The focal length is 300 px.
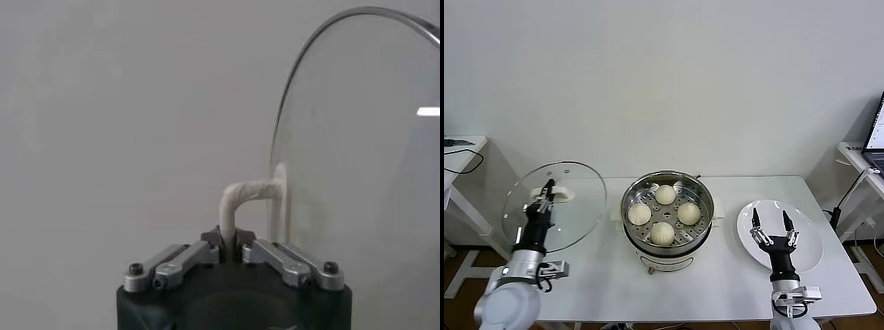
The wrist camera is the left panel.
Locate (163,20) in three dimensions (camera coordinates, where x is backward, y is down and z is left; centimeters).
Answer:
(-53.3, -26.4, 10.4)

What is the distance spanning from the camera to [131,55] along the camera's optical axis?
54.5 cm

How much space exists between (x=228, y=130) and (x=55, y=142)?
34.3cm

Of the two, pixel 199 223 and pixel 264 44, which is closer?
pixel 264 44

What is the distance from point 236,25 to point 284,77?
127 mm

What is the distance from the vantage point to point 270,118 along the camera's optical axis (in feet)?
1.79

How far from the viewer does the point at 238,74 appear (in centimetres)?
53.9

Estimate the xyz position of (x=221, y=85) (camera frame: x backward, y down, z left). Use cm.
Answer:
(-54.3, -14.5, -0.1)

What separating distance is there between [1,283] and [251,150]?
60.4 cm

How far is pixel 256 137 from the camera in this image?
1.808 ft

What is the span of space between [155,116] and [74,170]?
0.652 ft

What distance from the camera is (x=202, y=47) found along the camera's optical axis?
53.6 centimetres

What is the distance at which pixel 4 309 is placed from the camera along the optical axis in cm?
62.0

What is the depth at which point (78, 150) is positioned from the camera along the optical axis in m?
0.57

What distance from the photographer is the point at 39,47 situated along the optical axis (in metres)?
0.56

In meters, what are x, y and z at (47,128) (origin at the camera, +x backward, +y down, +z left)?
(-0.570, -0.072, 0.342)

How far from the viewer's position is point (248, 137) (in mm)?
552

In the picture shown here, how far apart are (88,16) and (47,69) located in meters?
0.13

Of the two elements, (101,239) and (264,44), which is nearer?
(264,44)

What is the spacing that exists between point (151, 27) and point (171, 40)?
0.04 metres
